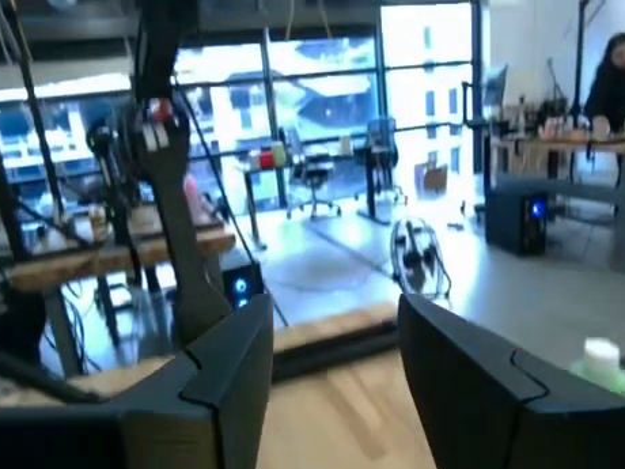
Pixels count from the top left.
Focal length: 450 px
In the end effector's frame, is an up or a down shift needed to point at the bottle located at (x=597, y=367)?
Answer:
Down.
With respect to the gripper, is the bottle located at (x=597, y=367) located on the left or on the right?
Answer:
Right.
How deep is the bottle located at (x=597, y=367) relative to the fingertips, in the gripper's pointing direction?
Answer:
0.235 m.
